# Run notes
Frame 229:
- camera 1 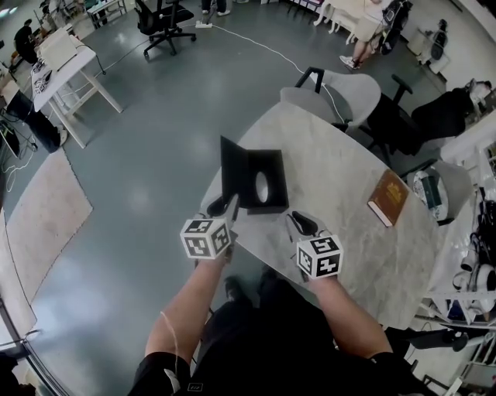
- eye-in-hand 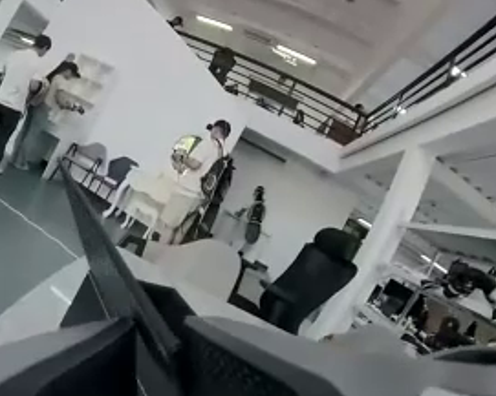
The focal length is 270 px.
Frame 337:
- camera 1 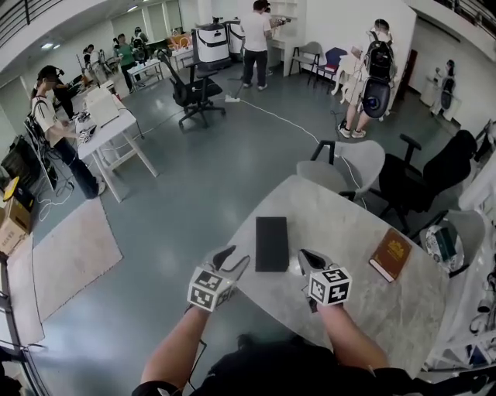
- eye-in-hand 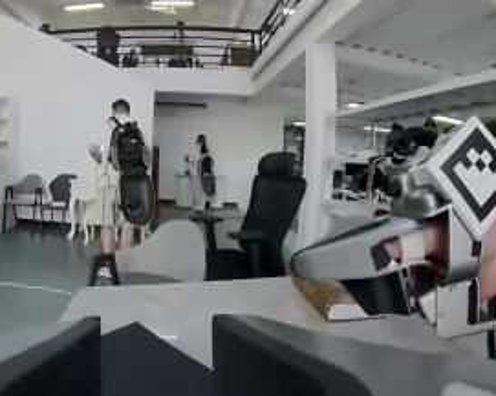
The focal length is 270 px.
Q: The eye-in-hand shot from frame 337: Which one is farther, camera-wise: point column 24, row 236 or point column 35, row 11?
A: point column 35, row 11
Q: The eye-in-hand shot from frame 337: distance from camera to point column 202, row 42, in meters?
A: 5.20 metres
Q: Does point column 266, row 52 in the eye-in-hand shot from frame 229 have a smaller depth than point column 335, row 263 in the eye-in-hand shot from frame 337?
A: no
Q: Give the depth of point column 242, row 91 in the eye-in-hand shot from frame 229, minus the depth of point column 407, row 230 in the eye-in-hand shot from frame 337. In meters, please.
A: 5.42 metres
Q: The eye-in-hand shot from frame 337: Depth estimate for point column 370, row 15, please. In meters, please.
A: 2.18 metres
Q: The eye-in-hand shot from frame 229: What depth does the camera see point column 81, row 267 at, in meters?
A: 0.42 metres
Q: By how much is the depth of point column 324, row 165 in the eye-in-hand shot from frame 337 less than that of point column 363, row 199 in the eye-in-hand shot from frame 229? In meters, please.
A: 3.47 metres
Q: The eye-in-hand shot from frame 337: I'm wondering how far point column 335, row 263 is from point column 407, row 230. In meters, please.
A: 0.07 metres
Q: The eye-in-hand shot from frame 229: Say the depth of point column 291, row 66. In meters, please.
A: 8.58 metres
